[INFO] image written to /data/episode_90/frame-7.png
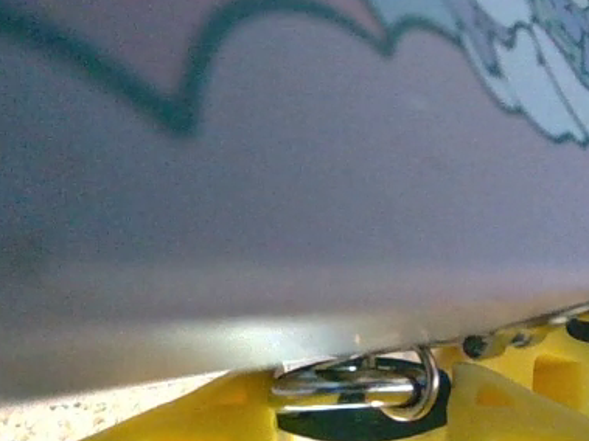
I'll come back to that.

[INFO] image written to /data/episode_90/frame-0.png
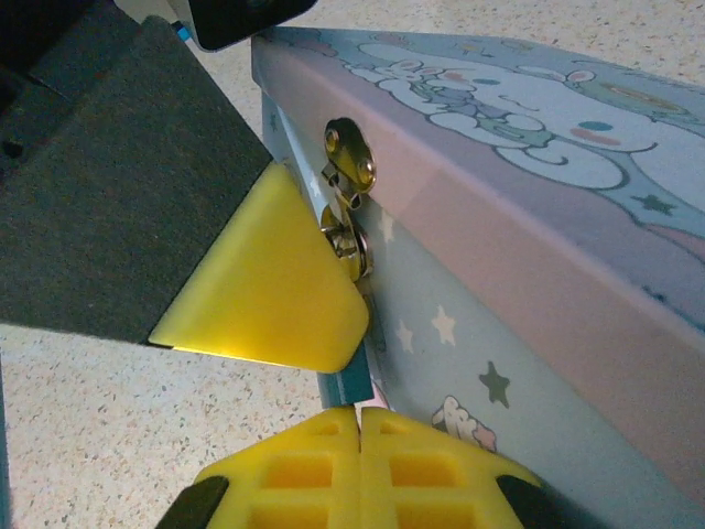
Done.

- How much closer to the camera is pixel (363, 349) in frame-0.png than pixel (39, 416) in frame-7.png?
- 79 millimeters.
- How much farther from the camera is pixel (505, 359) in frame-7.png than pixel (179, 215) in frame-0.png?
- 45 millimeters.
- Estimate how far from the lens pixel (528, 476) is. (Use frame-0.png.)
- 63 millimeters.
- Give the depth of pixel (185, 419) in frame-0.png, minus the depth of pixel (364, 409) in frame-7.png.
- 146 millimeters.
